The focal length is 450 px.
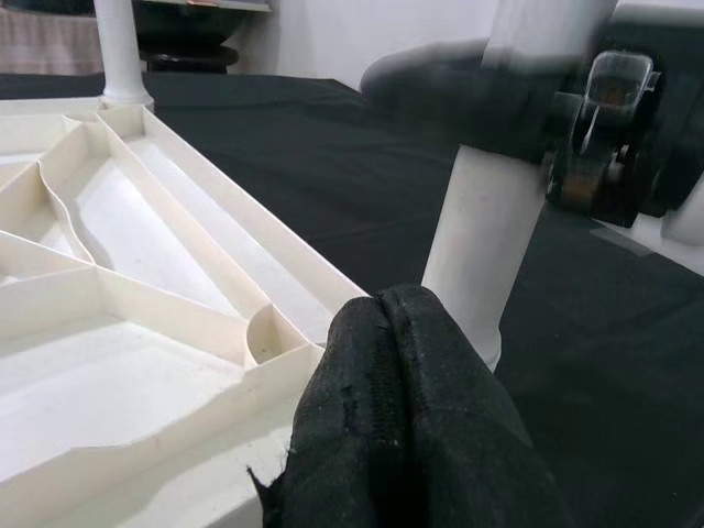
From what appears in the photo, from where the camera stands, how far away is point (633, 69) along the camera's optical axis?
4.76 inches

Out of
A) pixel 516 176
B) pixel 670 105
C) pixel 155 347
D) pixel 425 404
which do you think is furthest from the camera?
pixel 155 347

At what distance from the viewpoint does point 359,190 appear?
19.24 inches

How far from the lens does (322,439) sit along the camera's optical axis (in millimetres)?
62

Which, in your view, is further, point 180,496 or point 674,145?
point 180,496

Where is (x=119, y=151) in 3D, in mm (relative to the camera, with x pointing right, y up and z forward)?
(-218, 103, 413)

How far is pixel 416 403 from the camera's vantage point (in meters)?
0.064

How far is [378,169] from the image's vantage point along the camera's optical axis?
0.559m

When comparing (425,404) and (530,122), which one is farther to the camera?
(530,122)

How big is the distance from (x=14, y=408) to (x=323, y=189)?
1.086ft

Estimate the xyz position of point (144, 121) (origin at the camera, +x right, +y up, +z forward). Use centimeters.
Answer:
(-23.0, 15.4, 48.8)

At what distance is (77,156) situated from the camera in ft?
1.300

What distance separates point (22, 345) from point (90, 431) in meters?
0.072

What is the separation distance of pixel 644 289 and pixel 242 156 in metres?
0.439

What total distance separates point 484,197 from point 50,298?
0.233 m

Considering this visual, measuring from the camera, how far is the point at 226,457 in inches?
7.24

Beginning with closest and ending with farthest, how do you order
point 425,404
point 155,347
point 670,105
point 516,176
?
point 425,404, point 670,105, point 516,176, point 155,347

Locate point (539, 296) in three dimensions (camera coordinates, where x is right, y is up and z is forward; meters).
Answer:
(0.157, -0.029, 0.376)

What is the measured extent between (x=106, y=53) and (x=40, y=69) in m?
0.908

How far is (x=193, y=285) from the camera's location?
0.928ft

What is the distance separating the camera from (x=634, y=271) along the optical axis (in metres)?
0.454

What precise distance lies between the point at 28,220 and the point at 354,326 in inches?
12.63

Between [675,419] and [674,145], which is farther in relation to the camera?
[675,419]
